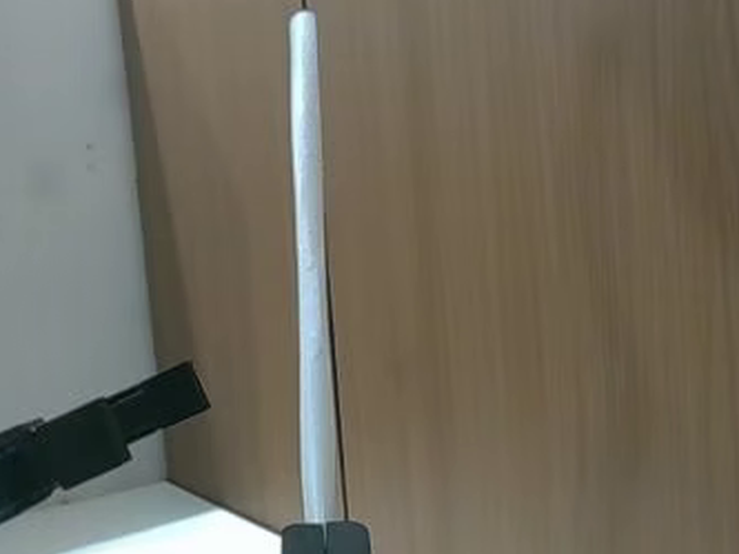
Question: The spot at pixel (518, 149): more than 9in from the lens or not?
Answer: Yes.

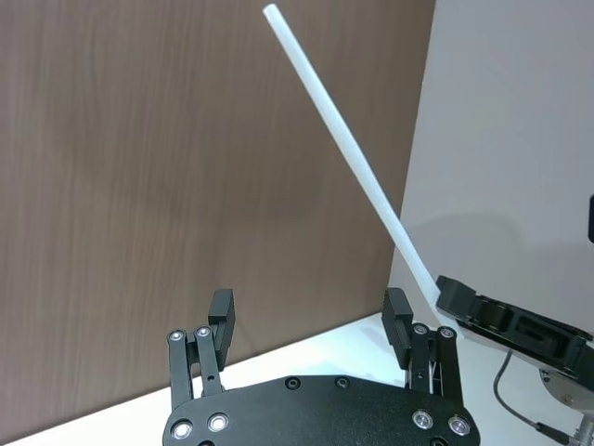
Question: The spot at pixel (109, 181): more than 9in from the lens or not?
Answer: Yes.

